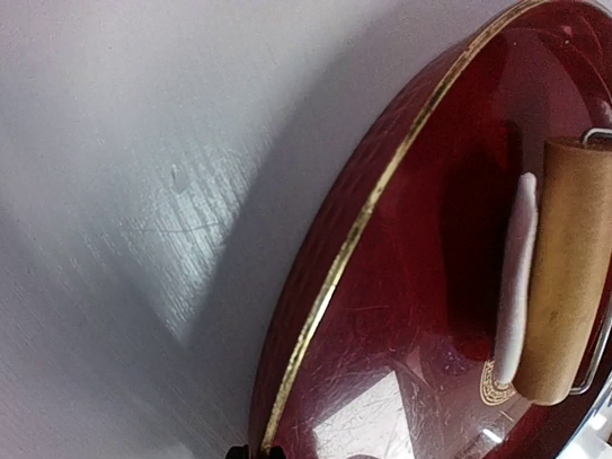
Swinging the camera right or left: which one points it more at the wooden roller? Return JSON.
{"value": "right"}
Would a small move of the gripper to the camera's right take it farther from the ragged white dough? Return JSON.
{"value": "no"}
